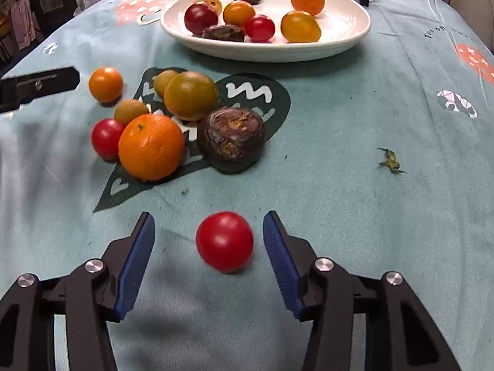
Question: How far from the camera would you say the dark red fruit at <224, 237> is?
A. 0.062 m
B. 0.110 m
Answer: B.

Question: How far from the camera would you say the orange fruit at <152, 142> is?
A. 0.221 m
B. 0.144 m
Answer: B.

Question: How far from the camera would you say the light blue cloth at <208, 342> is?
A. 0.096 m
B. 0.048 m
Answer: A.

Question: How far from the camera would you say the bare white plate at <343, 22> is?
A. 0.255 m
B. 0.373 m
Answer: A.

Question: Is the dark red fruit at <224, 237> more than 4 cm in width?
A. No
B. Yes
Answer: A.

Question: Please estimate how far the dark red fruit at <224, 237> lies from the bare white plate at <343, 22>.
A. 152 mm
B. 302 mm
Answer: B.

